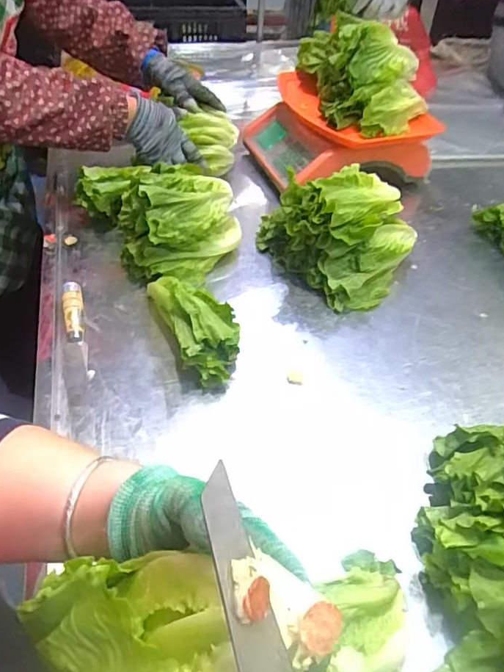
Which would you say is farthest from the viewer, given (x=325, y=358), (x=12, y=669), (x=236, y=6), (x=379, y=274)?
(x=236, y=6)

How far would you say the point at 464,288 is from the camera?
753 mm

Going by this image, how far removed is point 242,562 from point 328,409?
42.7 centimetres

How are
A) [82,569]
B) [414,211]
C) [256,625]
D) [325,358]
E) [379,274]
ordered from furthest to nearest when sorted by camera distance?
[414,211], [379,274], [325,358], [82,569], [256,625]

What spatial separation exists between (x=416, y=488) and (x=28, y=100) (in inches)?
28.92

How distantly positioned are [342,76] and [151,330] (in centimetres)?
54.1

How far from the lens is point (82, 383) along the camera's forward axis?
587 mm

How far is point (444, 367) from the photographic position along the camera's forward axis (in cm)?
63.3

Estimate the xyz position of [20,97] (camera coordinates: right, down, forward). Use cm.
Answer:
(-32.9, -33.8, 71.3)

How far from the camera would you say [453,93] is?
4.119 feet

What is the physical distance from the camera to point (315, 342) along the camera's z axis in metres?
0.656

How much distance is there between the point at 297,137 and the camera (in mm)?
898

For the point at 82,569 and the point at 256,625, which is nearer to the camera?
the point at 256,625

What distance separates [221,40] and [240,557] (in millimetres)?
1573

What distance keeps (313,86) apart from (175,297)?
580 millimetres

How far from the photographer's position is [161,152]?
86.1 cm

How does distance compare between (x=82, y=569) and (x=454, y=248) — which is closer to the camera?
(x=82, y=569)

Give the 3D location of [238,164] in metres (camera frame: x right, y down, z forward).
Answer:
(-0.029, -0.363, 1.052)

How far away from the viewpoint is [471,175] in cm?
101.7

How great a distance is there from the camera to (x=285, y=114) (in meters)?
0.921

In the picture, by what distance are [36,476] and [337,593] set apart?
0.827 ft

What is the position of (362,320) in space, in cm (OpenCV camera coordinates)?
(15.6, -2.2, 69.1)

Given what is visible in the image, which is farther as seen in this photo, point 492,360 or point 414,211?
point 414,211
